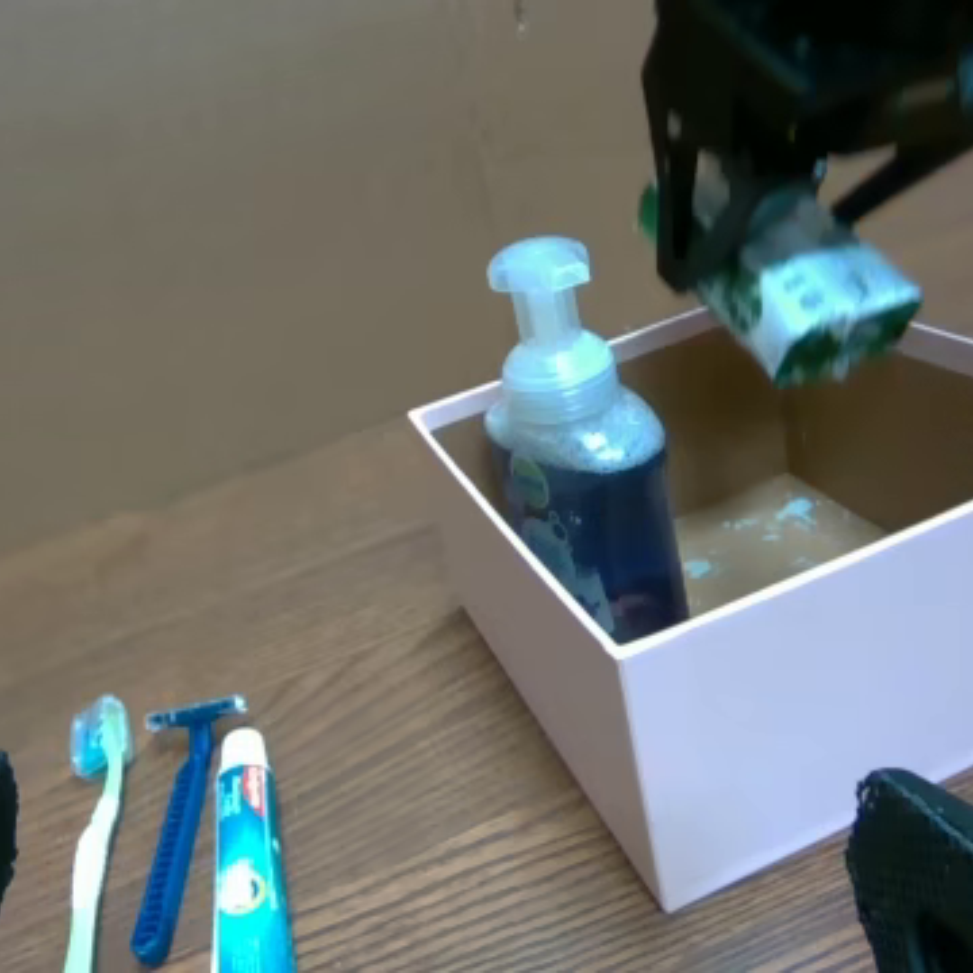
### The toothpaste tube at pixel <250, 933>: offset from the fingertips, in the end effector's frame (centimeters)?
It's 5.6cm left, 17.0cm down and 11.1cm forward.

